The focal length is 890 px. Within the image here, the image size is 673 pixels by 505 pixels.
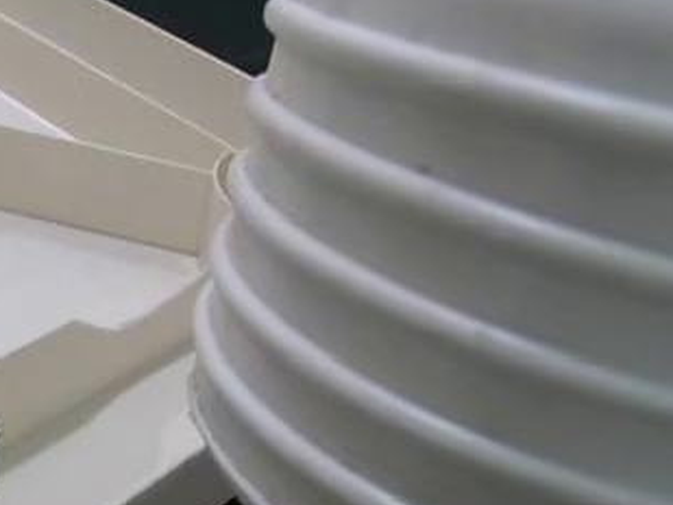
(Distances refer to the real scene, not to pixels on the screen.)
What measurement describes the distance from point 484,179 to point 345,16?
1.8 cm

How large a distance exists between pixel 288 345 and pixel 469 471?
17 millimetres

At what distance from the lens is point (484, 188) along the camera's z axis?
0.06m

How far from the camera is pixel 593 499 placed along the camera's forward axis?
0.06 m

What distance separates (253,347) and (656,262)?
0.03 m

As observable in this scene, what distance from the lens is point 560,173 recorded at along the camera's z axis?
0.06 meters

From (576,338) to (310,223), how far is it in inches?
0.84

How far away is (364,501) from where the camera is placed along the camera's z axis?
67mm

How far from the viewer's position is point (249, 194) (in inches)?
3.01

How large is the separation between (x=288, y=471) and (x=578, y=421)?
22 millimetres

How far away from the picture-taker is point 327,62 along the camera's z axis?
2.78 inches

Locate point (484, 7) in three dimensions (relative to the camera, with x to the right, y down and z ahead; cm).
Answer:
(1.0, -1.7, 6.5)

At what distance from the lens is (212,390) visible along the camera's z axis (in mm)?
79

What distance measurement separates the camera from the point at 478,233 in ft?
0.21

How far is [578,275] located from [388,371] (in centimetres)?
1.5

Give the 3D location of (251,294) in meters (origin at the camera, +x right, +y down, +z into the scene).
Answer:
(-0.007, 0.004, 0.075)

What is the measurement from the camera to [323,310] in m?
0.07

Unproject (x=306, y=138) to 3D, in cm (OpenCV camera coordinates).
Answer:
(-0.2, -0.9, 7.0)
